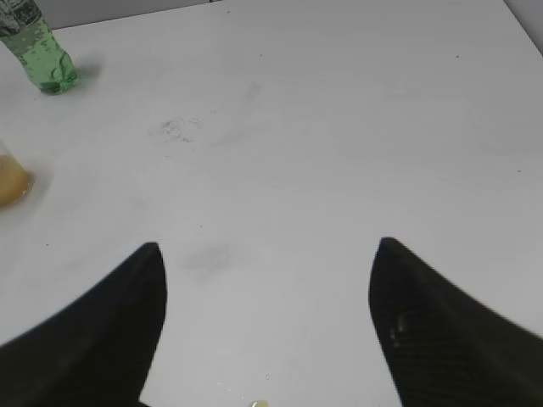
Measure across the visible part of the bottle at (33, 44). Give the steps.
True size ≈ 5.2 cm
Opposite edges: (16, 56), (52, 33)
Size in pixels = √((52 - 16)² + (56 - 33)²) = 43 px
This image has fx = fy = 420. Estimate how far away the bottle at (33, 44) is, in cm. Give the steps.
Depth = focal length · true size / size in pixels = 420 · 5.2 / 43 = 50.8 cm
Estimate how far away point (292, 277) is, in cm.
35.5
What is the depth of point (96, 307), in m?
0.082
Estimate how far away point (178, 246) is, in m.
0.391
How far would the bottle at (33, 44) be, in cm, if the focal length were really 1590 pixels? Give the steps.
Depth = focal length · true size / size in pixels = 1590 · 5.2 / 43 = 192.3 cm
